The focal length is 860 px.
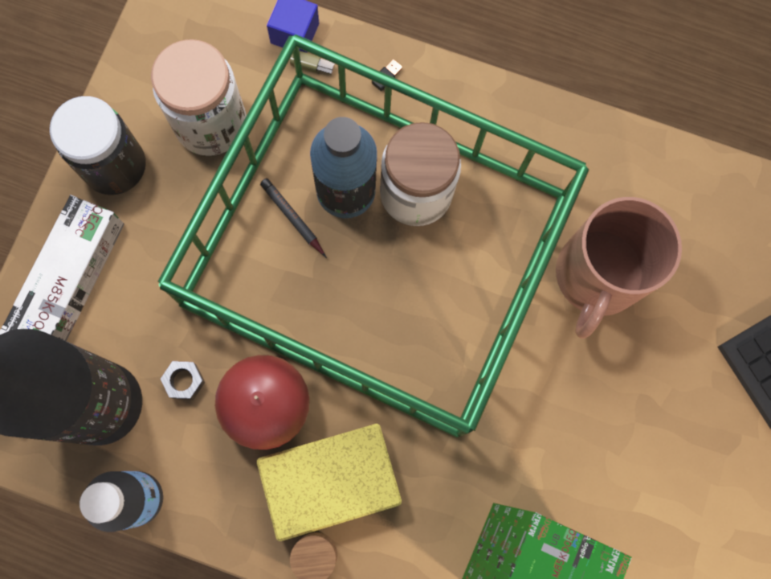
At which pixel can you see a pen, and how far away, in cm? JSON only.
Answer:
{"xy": [291, 215], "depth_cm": 81.6}

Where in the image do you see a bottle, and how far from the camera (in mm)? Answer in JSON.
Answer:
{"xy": [121, 500], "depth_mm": 668}

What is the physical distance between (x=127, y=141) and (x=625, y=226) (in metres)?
0.456

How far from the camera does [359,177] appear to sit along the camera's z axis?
73.0 cm

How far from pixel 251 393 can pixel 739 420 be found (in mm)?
446

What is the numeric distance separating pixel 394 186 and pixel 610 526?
359 millimetres

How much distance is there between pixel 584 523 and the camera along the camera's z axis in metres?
0.774

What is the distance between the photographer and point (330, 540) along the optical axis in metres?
0.746

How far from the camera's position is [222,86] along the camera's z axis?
0.738 m

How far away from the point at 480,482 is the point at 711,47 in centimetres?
138.7

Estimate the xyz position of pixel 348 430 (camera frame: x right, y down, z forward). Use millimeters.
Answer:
(-33, 128, 786)

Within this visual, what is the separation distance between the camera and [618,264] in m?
0.820

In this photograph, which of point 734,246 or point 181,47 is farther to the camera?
point 734,246

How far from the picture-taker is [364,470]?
74.6 cm

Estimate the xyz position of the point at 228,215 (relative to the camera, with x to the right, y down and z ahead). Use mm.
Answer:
(-148, -70, 814)

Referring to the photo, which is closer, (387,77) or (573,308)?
(387,77)

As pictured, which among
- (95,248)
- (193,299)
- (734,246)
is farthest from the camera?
(734,246)

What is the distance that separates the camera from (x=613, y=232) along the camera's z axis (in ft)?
2.696

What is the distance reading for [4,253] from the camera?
1.695 meters
